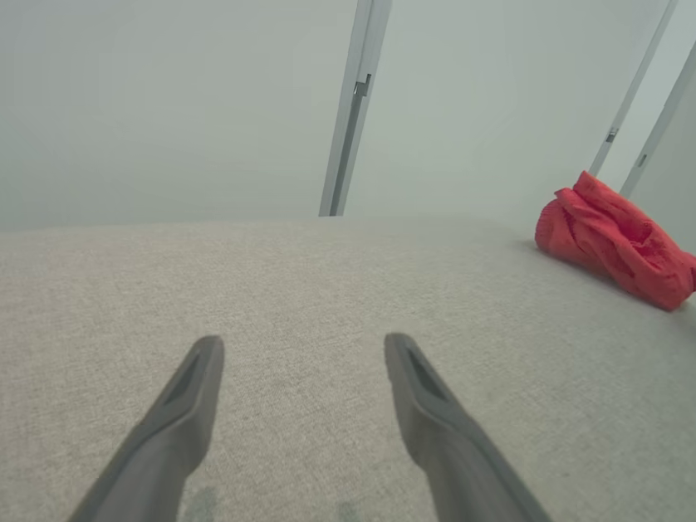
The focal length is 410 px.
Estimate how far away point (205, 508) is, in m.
0.12
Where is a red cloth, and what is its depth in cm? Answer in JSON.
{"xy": [597, 233], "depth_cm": 37.6}
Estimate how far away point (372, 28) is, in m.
0.66
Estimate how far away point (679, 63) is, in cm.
104.2
